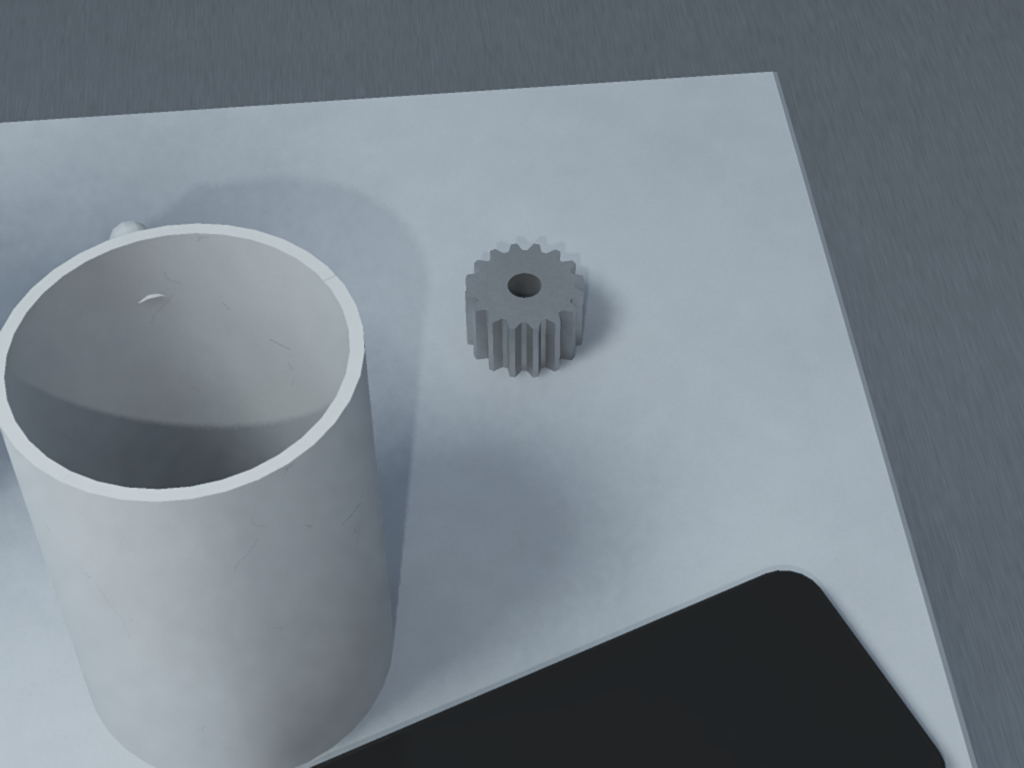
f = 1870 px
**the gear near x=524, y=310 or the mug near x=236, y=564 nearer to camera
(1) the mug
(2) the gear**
(1) the mug

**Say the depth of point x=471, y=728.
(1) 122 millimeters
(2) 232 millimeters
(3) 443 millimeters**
(3) 443 millimeters

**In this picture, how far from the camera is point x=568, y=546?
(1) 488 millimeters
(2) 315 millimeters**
(1) 488 millimeters

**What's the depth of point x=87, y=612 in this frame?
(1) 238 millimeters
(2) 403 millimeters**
(2) 403 millimeters

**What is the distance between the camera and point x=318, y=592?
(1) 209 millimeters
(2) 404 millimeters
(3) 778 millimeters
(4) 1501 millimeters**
(2) 404 millimeters

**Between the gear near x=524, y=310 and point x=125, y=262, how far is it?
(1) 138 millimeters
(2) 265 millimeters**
(1) 138 millimeters

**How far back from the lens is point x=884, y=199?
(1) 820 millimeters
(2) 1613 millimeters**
(2) 1613 millimeters

